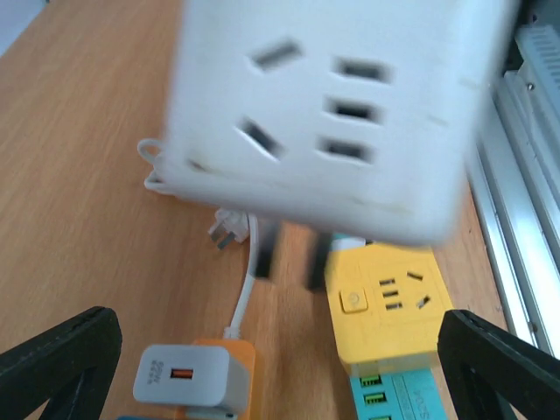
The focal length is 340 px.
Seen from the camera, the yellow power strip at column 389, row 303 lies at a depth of 17.1 cm.
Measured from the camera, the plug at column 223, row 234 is 30.6 cm away.
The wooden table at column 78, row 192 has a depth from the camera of 38.1 cm.
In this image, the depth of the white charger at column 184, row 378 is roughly 17.7 cm.
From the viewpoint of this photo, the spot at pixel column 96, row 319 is 8.5 cm away.
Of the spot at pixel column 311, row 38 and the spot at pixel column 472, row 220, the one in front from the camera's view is the spot at pixel column 311, row 38.
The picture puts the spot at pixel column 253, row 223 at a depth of 29.1 cm.
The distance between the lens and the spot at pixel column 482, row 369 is 7.4 cm.
